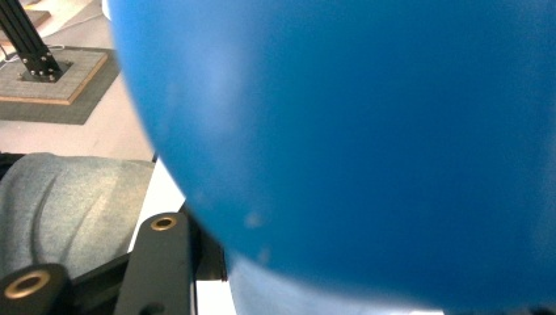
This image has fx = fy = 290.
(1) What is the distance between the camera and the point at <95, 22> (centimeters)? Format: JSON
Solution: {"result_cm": 190.6}
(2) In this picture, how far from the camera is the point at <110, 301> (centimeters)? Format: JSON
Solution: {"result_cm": 6.4}
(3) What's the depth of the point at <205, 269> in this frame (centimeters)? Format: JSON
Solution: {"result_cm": 8.3}
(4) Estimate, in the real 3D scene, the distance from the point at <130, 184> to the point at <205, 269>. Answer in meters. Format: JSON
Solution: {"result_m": 0.315}
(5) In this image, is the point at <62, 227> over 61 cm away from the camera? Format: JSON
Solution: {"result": false}
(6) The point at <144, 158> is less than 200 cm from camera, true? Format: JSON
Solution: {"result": true}
